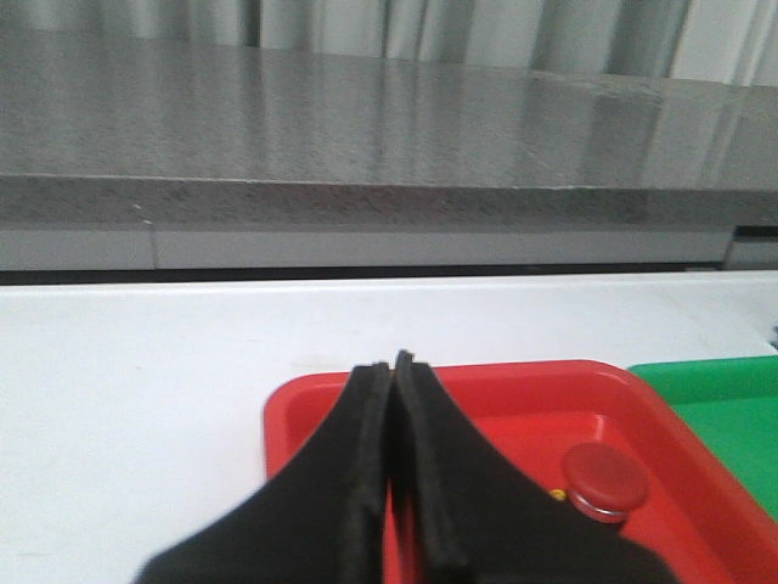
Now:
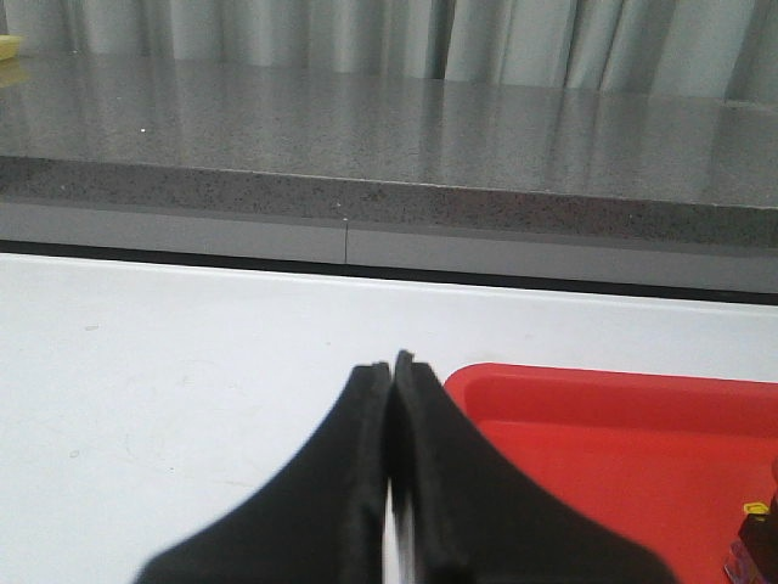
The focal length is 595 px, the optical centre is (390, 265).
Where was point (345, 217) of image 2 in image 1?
[147, 219]
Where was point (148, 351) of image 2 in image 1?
out of view
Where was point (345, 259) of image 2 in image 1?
[154, 264]
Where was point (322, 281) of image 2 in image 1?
[127, 292]
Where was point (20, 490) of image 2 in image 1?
out of view
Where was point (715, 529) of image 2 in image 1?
hidden
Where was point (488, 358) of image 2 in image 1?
[314, 364]
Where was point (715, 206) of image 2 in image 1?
[516, 189]
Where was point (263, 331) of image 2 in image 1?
[54, 362]
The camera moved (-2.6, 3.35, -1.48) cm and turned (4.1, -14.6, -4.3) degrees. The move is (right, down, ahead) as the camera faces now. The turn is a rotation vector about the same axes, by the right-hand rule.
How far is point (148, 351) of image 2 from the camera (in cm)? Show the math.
In image 1: out of view, so can't triangulate
Estimated depth: about 44.5 cm
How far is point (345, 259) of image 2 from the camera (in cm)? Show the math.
In image 1: (154, 264)
Lens distortion: small
Corrected for the turn = (154, 264) rotated by (-4.1, 14.6, 4.3) degrees = (315, 294)
Shift in y = 294 - 259 = 35 px
Pixels from centre = 294 - 265 = 29 px
Depth = (focal length * move down - pixels from centre * move ahead) / shift = (595 * 3.35 - 29 * (-1.48)) / 35 = (1993.25 - (-42.92)) / 35 = 2036.17 / 35 = 58.2 cm
